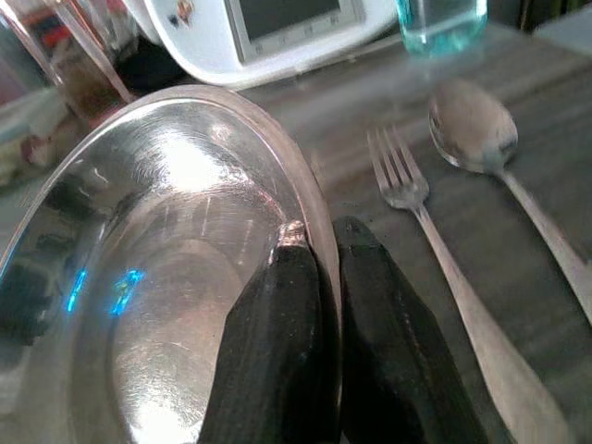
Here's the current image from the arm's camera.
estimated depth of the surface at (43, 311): 16.0 centimeters
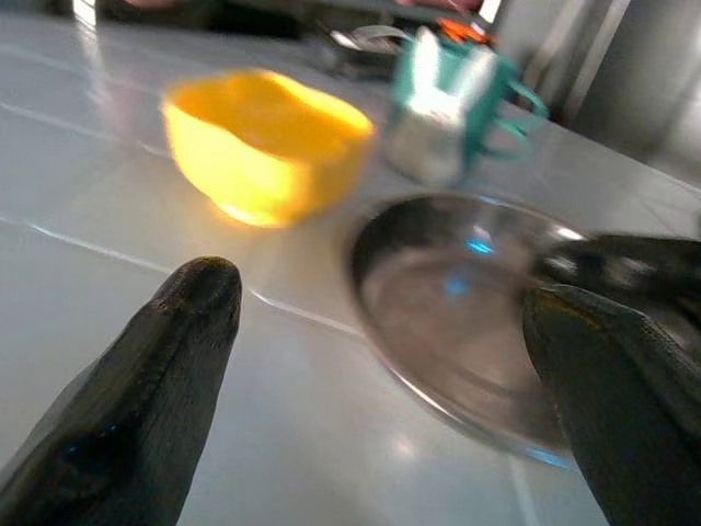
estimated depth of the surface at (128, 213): 23.4 centimeters
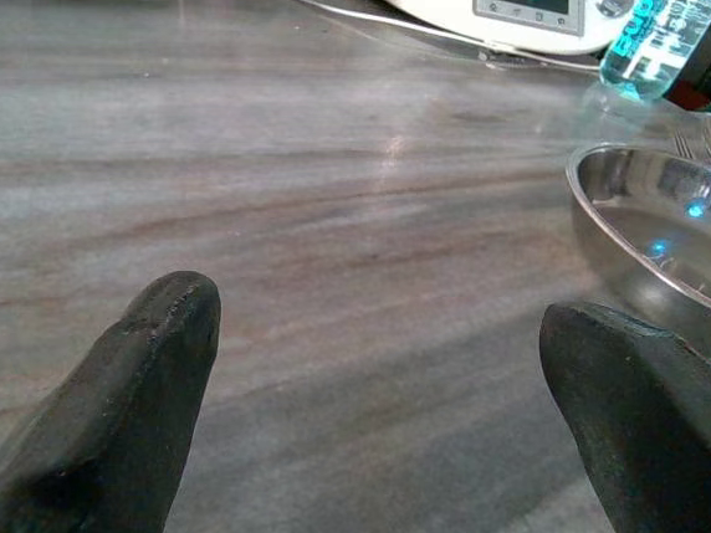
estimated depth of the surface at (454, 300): 18.7 centimeters
